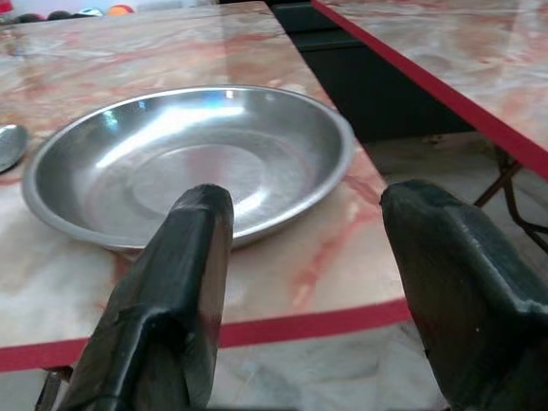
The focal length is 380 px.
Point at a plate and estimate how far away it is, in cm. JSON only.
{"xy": [189, 162], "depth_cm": 25.7}
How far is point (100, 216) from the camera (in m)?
0.215
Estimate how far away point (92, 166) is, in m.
0.251
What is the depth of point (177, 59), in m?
0.528
